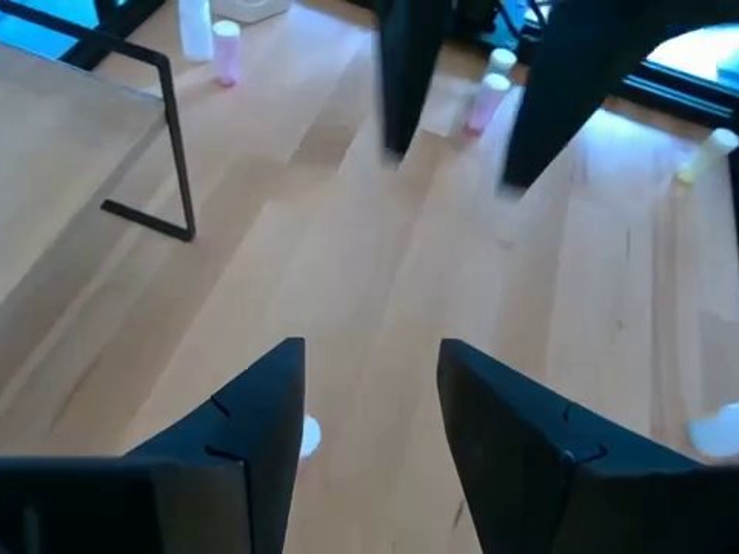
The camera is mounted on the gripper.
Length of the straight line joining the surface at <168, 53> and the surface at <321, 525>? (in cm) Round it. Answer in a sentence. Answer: The real-world distance between the surface at <168, 53> and the surface at <321, 525> is approximately 52 centimetres.
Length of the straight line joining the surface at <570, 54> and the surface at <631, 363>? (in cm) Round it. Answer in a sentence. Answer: The real-world distance between the surface at <570, 54> and the surface at <631, 363> is approximately 37 centimetres.
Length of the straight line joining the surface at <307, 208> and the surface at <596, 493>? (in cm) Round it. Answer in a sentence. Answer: The real-world distance between the surface at <307, 208> and the surface at <596, 493> is approximately 44 centimetres.
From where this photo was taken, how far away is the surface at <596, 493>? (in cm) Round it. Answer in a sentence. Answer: The surface at <596, 493> sits 6 centimetres from the camera.
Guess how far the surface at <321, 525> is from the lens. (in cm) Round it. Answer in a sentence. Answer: The surface at <321, 525> lies at roughly 33 centimetres from the camera.
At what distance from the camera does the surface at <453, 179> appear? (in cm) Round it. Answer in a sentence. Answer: The distance from the camera to the surface at <453, 179> is 53 centimetres.
